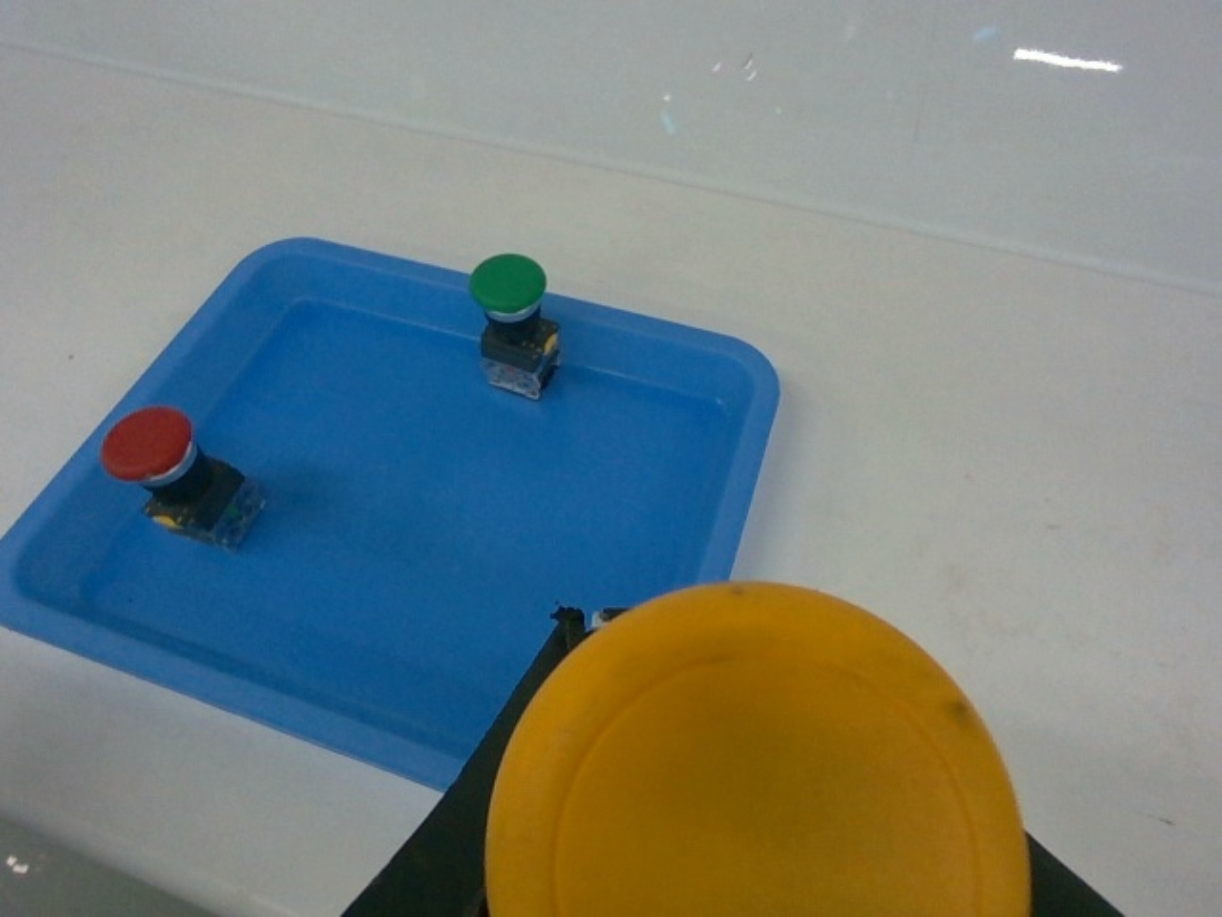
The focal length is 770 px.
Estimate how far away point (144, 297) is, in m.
0.48
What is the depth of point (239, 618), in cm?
36.1
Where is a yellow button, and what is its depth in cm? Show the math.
Position in the image: (758, 763)
Edges: (506, 749), (997, 749)
Size in the image = 997 − 506 = 491 px
Actual size ≈ 4.3 cm
Depth = focal length × actual size / size in the image = 770 × 4.3 / 491 = 6.7 cm
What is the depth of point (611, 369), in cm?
43.8
